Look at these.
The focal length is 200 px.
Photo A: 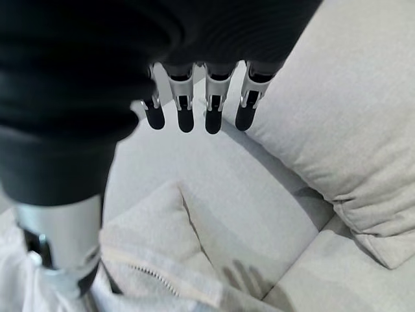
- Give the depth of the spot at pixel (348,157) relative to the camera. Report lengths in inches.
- about 12.4in
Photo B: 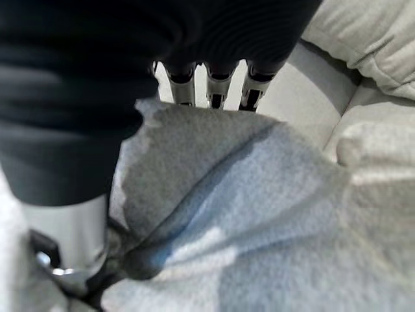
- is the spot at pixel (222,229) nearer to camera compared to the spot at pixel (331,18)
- yes
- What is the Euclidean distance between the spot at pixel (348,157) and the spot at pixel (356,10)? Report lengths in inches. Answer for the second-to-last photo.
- about 8.2in
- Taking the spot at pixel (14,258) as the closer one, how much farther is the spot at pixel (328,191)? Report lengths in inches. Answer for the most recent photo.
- about 1.2in
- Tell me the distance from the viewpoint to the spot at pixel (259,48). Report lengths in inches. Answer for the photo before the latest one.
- about 2.9in
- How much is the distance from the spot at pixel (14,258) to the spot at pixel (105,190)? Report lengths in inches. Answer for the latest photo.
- about 1.6in
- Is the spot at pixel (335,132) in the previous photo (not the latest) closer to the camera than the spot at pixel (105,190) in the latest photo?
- no
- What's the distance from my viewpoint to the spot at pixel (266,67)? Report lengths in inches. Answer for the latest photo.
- about 3.7in
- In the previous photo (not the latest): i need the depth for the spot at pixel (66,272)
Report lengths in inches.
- about 2.7in
